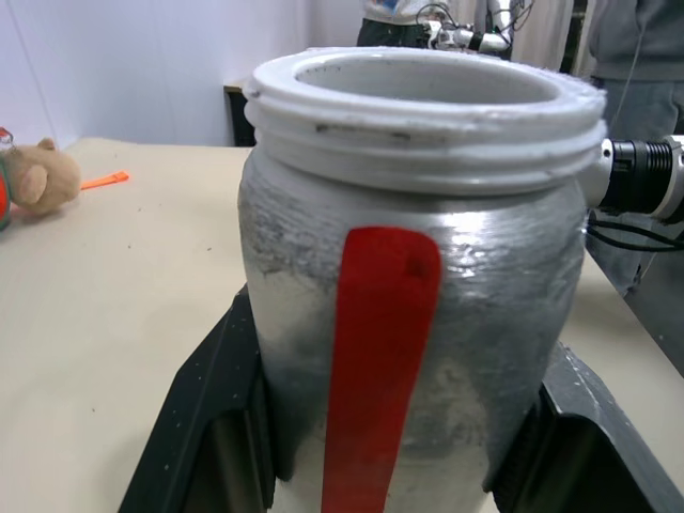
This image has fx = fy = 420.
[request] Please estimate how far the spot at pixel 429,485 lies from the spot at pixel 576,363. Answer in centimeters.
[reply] approx 3.0 centimeters
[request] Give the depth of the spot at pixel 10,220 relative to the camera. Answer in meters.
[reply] Maybe 0.462 meters.
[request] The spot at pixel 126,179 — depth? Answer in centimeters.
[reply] Around 57.1 centimeters.
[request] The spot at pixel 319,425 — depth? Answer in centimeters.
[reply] Its depth is about 5.8 centimeters.
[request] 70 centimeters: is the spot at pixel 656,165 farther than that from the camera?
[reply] No
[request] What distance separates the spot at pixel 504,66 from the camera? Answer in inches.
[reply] 2.6 inches from the camera.
